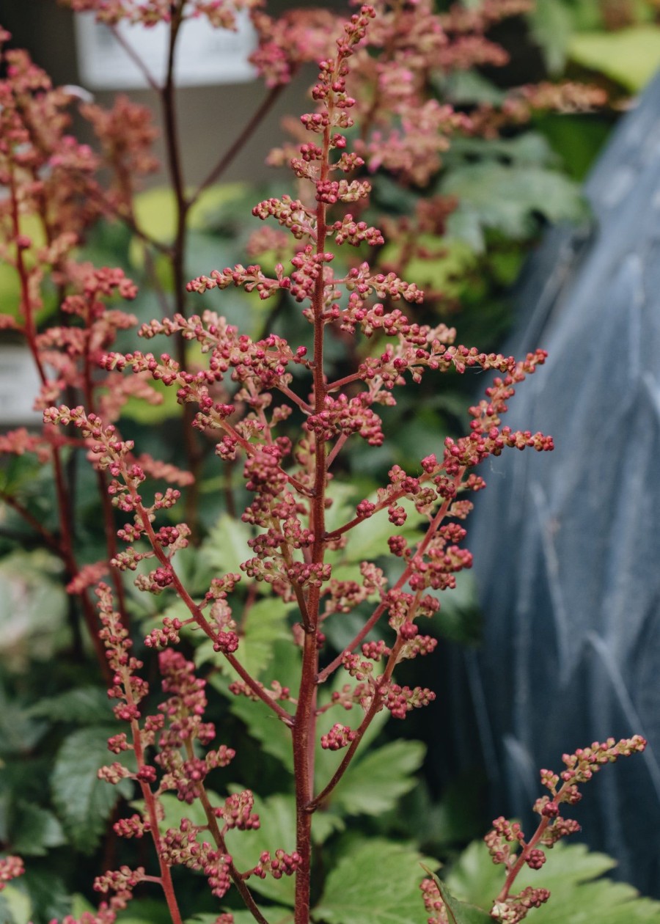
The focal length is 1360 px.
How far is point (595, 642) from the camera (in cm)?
47.1
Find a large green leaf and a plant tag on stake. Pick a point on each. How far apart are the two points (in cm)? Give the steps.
Large green leaf: at (508, 201), depth ~ 58.3 cm
Plant tag on stake: at (152, 49), depth ~ 69.4 cm
Difference across the image ~ 19.3 cm
Depth difference = 69.4 - 58.3 = 11.1 cm
Distance = sqrt(difference across the image**2 + depth difference**2) = sqrt(19.3**2 + 11.1**2) = 22.3 cm
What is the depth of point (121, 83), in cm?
72.9
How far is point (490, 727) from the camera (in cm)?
52.5
